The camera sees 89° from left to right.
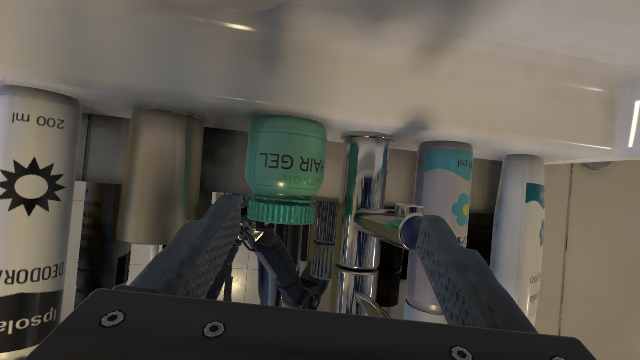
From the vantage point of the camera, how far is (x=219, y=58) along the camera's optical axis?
0.762ft

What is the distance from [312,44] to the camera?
238mm

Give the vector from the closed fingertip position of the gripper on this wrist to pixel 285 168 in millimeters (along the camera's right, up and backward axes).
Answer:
(-32, 30, -88)

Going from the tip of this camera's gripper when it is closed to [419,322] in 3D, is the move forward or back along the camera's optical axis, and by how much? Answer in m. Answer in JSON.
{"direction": "back", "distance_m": 0.089}

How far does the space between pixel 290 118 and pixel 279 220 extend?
0.080 meters

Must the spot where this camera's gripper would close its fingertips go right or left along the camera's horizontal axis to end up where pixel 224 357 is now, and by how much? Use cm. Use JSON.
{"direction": "left", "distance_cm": 2.3}

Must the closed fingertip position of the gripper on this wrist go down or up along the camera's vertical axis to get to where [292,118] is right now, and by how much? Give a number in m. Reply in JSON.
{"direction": "up", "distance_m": 0.069}

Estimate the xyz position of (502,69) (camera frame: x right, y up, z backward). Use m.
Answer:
(0.148, 0.090, -0.264)

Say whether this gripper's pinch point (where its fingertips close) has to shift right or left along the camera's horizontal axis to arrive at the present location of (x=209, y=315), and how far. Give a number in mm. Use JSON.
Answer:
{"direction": "left", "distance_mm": 29}

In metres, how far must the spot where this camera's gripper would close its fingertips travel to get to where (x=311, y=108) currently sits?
0.119

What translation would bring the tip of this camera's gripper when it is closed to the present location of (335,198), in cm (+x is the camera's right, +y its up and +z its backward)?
(1.4, -0.1, -22.5)

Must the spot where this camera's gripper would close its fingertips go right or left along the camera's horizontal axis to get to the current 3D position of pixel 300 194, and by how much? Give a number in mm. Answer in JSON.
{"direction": "left", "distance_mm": 21}

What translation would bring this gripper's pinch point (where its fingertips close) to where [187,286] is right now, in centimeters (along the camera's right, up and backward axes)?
(-4.6, -1.1, 6.3)

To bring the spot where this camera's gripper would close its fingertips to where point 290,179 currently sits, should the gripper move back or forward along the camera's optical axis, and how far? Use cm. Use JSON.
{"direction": "forward", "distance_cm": 9.0}

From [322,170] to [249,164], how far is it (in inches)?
2.38

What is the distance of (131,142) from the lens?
11.02 inches

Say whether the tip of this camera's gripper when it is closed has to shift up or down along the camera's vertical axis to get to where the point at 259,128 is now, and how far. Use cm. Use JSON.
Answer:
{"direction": "up", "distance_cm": 6.2}

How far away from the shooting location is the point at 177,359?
0.059 meters

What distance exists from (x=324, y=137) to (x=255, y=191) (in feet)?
0.239

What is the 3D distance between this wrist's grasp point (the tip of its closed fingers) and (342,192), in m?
0.152
